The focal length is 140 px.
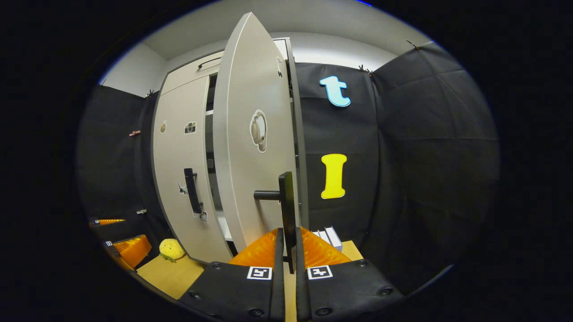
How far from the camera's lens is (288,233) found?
0.363ft

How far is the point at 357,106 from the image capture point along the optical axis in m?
0.576

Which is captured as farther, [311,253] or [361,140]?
[361,140]

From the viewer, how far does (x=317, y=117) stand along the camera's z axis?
0.596 metres

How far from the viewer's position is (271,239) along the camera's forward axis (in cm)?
10.9

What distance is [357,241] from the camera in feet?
2.386

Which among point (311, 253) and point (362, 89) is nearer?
point (311, 253)

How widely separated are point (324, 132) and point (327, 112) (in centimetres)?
12.5

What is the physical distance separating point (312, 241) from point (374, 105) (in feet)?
2.686

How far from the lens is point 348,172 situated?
64.8 cm

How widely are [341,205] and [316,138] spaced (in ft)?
1.382

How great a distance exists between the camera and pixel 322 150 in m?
0.629

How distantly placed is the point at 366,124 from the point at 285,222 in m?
0.736

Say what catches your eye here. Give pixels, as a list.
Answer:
- yellow plush toy (169, 248)

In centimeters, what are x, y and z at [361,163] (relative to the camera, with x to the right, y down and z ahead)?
(39.2, -5.0, 63.7)

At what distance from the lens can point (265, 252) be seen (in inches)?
3.45

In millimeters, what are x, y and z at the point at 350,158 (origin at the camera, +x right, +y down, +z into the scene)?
(326, -74, 636)
